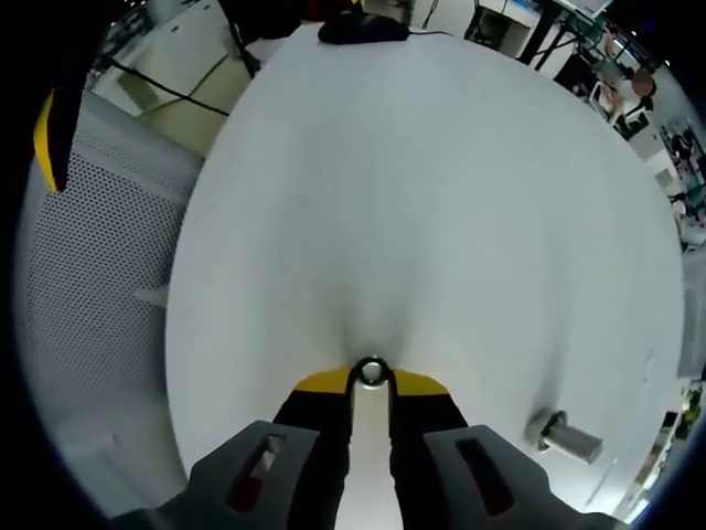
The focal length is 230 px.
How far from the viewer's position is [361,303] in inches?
4.99

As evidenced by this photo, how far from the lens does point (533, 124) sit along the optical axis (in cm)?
15.5

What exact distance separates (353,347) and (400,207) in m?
0.086

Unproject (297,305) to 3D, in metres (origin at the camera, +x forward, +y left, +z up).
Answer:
(0.126, 0.035, -0.019)

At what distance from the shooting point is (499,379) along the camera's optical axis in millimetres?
118

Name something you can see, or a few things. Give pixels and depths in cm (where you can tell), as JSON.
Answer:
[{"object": "small metal washer", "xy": [373, 371], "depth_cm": 12.0}, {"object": "bolt", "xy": [566, 434]}]

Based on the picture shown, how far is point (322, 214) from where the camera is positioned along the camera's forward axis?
13.5 centimetres

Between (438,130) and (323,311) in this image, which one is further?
(438,130)

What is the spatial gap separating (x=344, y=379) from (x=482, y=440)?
0.061 metres

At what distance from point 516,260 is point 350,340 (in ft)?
0.388

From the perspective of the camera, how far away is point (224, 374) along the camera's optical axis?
118 millimetres

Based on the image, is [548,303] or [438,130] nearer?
[548,303]

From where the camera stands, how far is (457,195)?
138mm

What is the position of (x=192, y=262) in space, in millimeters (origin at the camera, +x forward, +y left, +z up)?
(131, 115, 6)

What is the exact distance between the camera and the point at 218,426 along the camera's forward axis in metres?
0.111

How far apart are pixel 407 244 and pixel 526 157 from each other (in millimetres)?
142

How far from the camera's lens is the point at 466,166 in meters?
0.142
